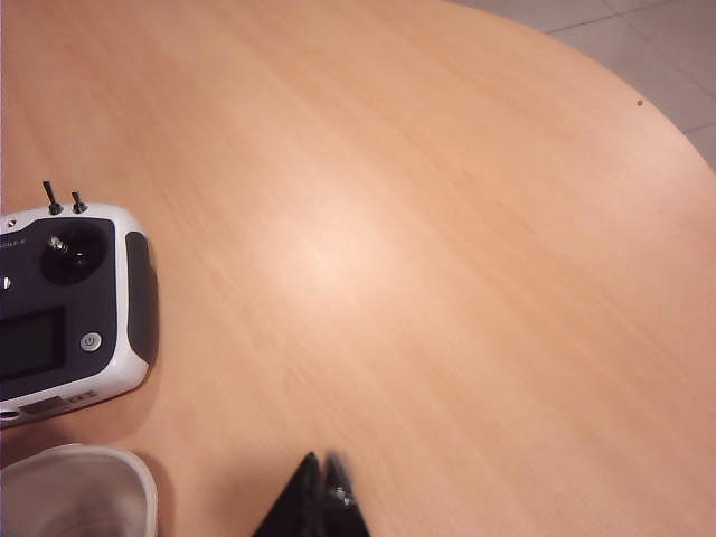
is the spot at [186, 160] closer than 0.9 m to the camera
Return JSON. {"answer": true}
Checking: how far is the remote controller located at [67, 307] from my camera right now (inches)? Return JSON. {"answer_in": 13.4}
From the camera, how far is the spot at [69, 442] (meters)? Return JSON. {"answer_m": 0.341}
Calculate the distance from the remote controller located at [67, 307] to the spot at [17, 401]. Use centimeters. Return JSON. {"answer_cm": 6.4}
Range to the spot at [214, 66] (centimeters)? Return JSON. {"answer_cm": 56.3}
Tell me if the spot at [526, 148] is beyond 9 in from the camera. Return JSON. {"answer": true}
